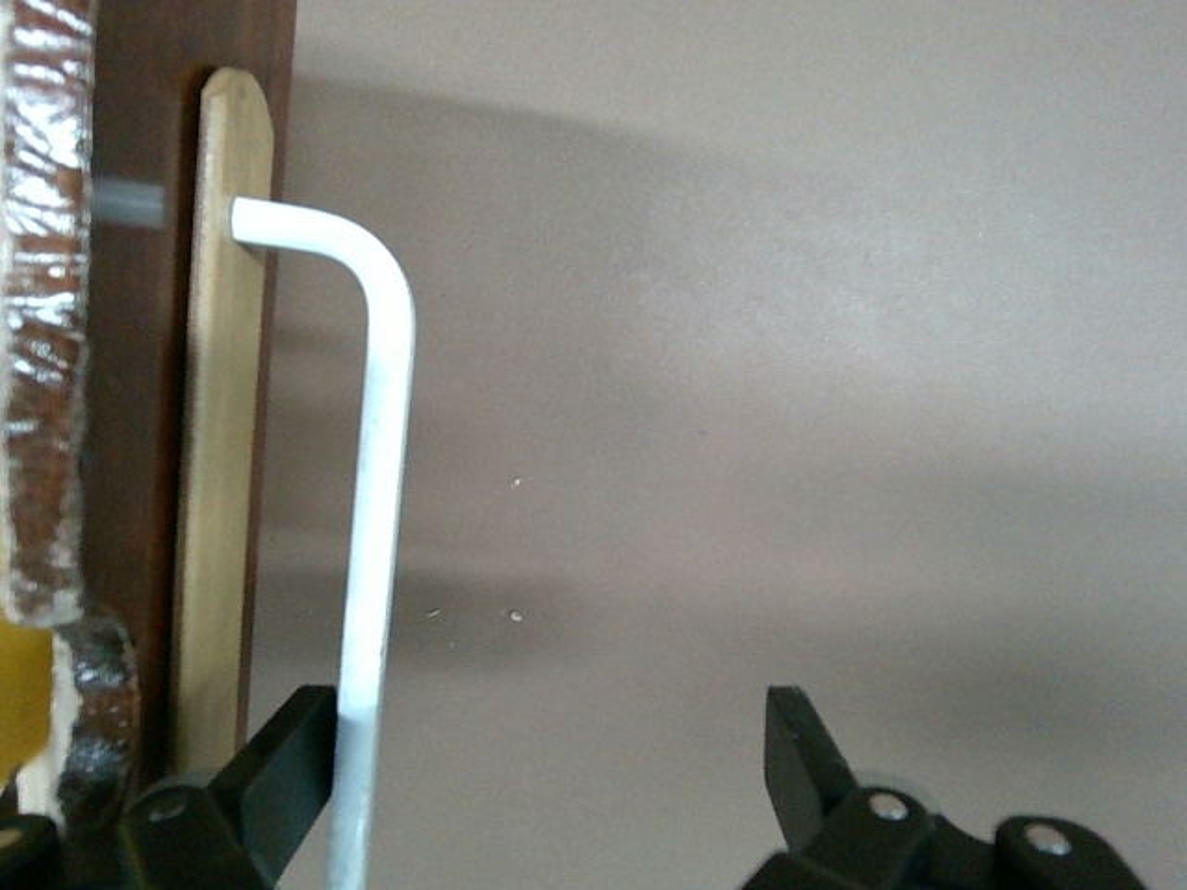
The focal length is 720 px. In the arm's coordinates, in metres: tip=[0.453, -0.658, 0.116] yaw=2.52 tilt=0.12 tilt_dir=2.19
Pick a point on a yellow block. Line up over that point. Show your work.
Yellow block: at (26, 649)
Where the gripper would land: (539, 570)
Offset right in the picture: about -0.085 m
Offset up in the picture: about 0.038 m, ignoring height (the point only appears below the landing spot because of the viewpoint)
Picture right, in the arm's axes = (cos(yaw), sin(yaw)) = (cos(2.52), sin(2.52)) = (-0.813, 0.582)
Picture up, in the arm's axes = (-sin(yaw), cos(yaw)) = (-0.582, -0.813)
Move = offset right * picture right + offset up * picture up = -0.085 * (-0.813, 0.582) + 0.038 * (-0.582, -0.813) = (0.047, -0.080) m
Target = tip + move = (0.453, -0.658) + (0.047, -0.080) = (0.500, -0.738) m
Distance to move = sqrt(0.047^2 + (-0.080)^2) = 0.093 m
Already lined up (within 0.02 m)? 0.093 >= 0.02, so no
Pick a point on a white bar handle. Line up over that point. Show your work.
White bar handle: at (266, 223)
Where the gripper would land: (539, 570)
Offset right in the picture: about -0.047 m
Offset up in the picture: about 0.107 m
Picture right, in the arm's axes = (cos(yaw), sin(yaw)) = (cos(2.52), sin(2.52)) = (-0.813, 0.582)
Picture up, in the arm's axes = (-sin(yaw), cos(yaw)) = (-0.582, -0.813)
Move = offset right * picture right + offset up * picture up = -0.047 * (-0.813, 0.582) + 0.107 * (-0.582, -0.813) = (-0.024, -0.114) m
Target = tip + move = (0.453, -0.658) + (-0.024, -0.114) = (0.429, -0.772) m
Distance to move = sqrt((-0.024)^2 + (-0.114)^2) = 0.116 m
Already lined up (within 0.02 m)? 0.116 >= 0.02, so no
